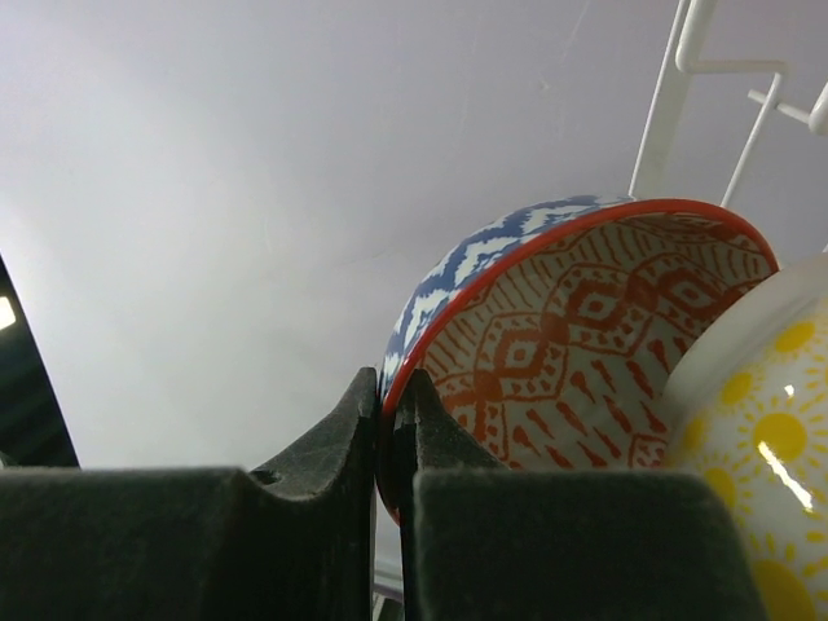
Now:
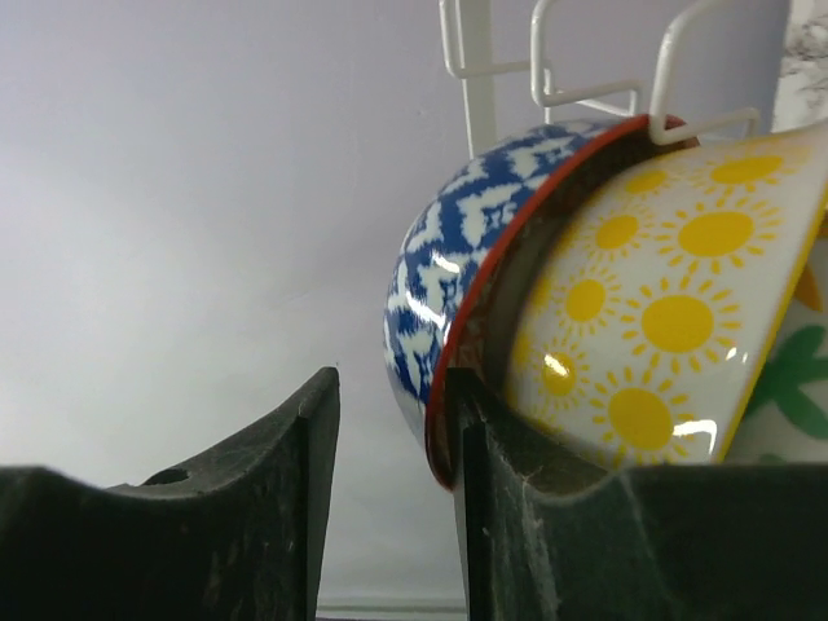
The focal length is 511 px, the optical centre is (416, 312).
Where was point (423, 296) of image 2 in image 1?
moved
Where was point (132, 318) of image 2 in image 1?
[196, 251]
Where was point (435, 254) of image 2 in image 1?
moved
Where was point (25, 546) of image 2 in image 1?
on the gripper
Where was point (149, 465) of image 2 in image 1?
[188, 396]
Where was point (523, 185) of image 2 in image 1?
moved
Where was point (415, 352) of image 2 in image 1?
moved
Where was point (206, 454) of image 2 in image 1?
on the gripper
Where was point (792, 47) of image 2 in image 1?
out of view
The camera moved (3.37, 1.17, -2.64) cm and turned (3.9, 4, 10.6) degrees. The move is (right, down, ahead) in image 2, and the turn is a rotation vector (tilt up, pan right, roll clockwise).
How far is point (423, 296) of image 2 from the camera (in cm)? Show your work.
Match in image 1: it moved, so can't triangulate
Depth ≈ 12.2 cm
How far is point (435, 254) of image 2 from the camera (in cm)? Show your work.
Match in image 1: it moved, so can't triangulate
Depth ≈ 12.1 cm
